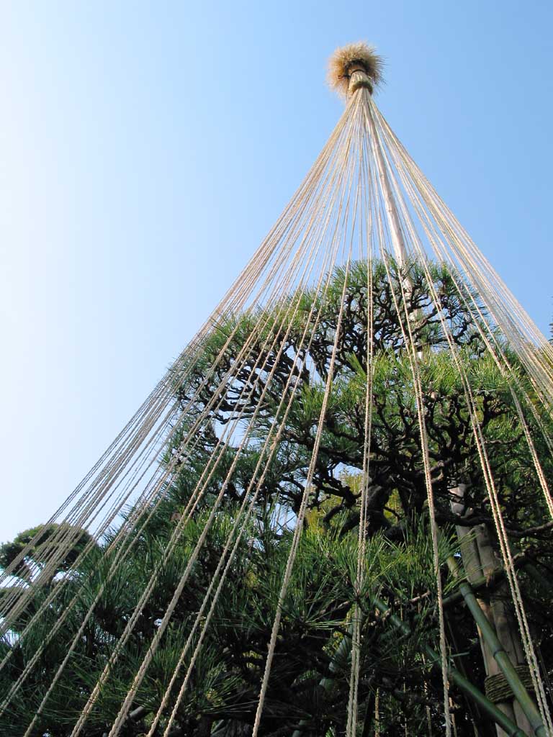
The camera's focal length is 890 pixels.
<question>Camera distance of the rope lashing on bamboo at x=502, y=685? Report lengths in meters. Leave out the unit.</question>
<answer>2.6</answer>
